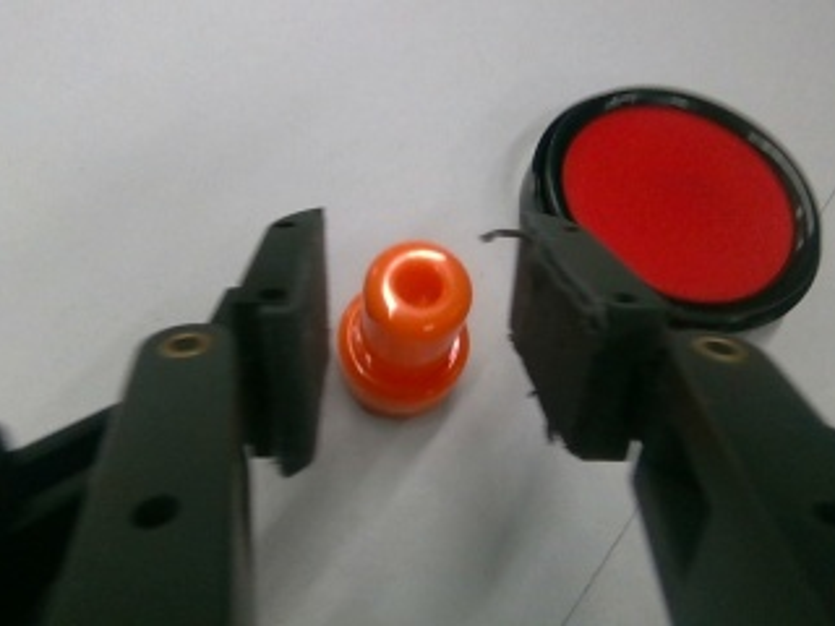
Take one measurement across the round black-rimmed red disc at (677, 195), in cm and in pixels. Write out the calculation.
Physical span: about 6.7 cm
Edges: (566, 109), (802, 291)
Span in the image = sqrt((802 - 566)^2 + (291 - 109)^2) = 298 px
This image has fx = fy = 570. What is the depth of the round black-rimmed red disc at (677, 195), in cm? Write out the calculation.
Distance = focal length * physical span / span in the image = 570 * 6.7 / 298 = 12.8 cm
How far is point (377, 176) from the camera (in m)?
0.142
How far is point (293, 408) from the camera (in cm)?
7.7
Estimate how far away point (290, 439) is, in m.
0.079
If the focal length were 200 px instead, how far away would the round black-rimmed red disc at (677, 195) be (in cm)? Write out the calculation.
Distance = focal length * physical span / span in the image = 200 * 6.7 / 298 = 4.5 cm
